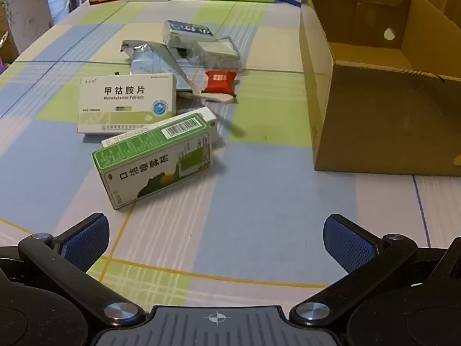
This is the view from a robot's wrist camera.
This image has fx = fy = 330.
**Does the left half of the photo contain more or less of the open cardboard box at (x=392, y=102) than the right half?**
less

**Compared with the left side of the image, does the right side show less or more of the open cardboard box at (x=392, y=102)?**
more

